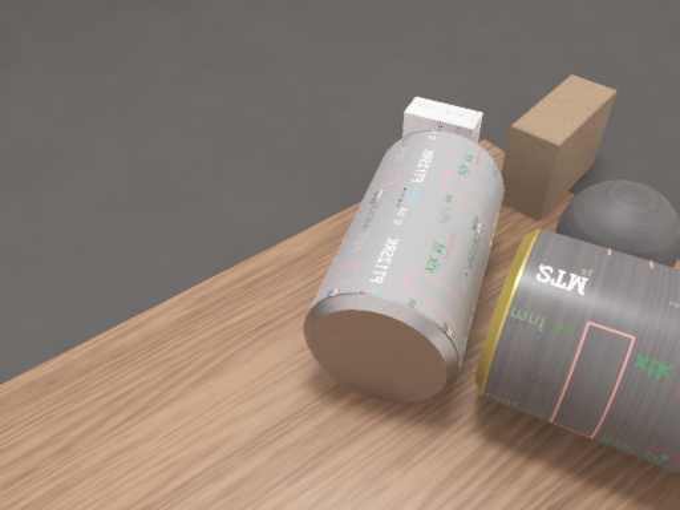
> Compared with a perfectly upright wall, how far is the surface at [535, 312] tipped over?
about 53 degrees
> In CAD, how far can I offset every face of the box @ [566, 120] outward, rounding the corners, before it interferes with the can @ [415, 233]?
about 0.029m
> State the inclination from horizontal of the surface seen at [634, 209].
about 19 degrees
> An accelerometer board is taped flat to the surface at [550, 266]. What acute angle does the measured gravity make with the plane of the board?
about 83 degrees
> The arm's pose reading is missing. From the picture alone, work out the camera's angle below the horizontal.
about 45 degrees
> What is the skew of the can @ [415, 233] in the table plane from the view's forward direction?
about 20 degrees
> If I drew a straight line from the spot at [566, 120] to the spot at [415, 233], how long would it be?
about 0.136m
